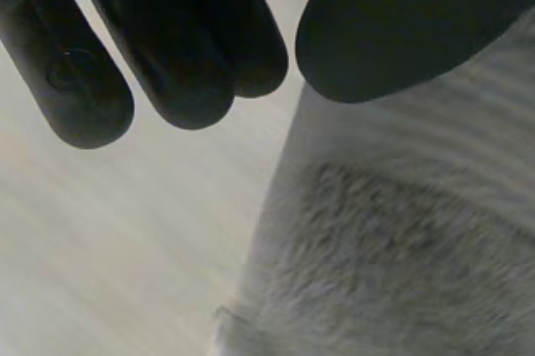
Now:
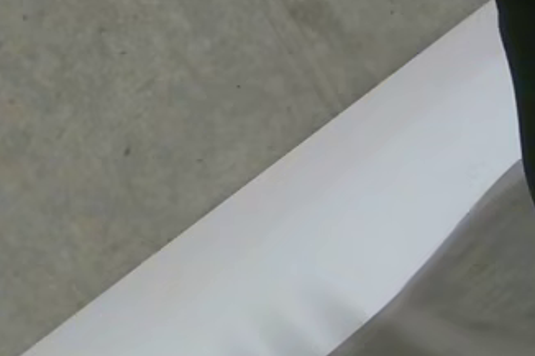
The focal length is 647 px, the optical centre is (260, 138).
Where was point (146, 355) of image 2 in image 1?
out of view
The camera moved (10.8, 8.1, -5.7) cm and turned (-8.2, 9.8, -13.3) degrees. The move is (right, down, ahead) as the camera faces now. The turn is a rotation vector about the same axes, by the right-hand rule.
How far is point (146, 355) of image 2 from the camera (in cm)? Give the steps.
In image 1: out of view, so can't triangulate
Depth by eye ≈ 44.9 cm
